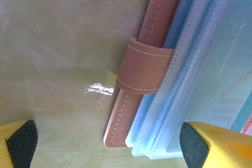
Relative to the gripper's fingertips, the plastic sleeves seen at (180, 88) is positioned three centimetres right, two centimetres up and zero centimetres forward.
